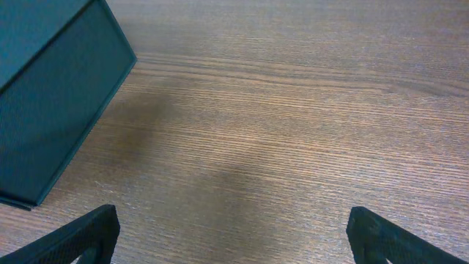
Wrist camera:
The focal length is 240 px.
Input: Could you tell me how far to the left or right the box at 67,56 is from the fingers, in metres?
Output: Just about 0.138 metres to the left.
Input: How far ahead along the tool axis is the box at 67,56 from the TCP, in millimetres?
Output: 132 millimetres forward.
